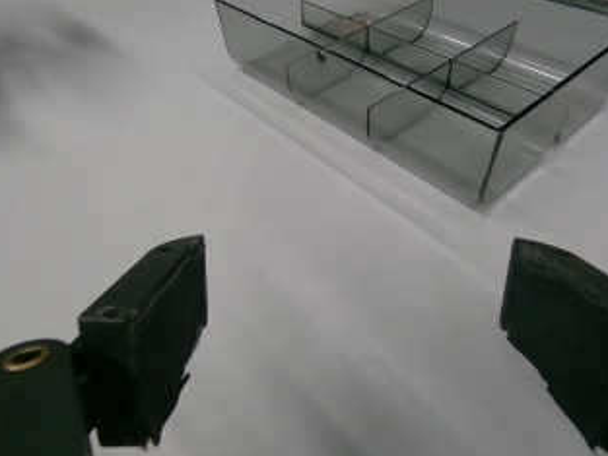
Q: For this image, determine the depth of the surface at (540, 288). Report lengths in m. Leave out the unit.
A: 0.085
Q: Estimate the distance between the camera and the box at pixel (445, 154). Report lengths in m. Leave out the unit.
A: 0.168
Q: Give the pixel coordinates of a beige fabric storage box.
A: beige fabric storage box not found
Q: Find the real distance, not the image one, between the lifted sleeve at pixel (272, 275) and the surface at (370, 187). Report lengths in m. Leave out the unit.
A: no lifted sleeve visible
